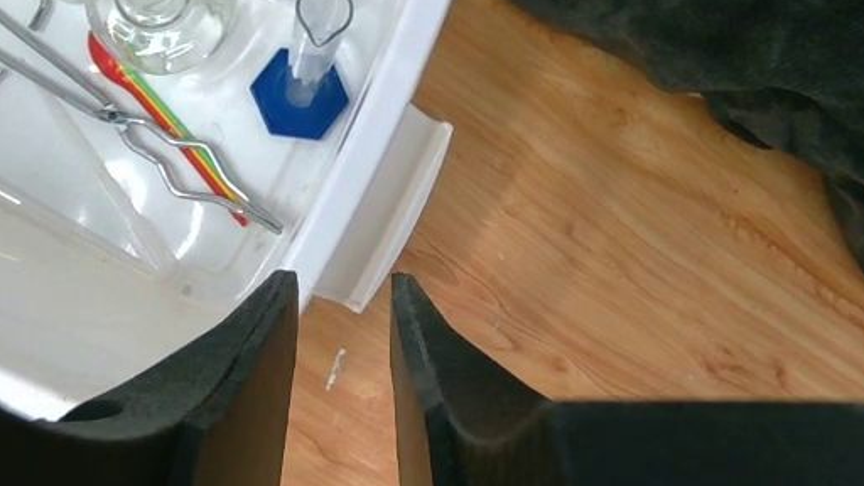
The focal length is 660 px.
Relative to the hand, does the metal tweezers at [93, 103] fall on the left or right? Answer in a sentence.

To bring the tool in line with the metal tweezers at [93, 103], nudge it left.

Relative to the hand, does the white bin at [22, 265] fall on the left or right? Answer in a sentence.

To bring the tool in line with the white bin at [22, 265], nudge it left.

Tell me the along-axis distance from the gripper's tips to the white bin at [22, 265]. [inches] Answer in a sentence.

Looking down the gripper's axis, the fingertips are behind the white bin at [22, 265] by 4.1 inches.

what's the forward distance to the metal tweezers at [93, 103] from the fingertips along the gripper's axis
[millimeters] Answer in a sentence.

The gripper's remaining advance to be level with the metal tweezers at [93, 103] is 214 millimeters.

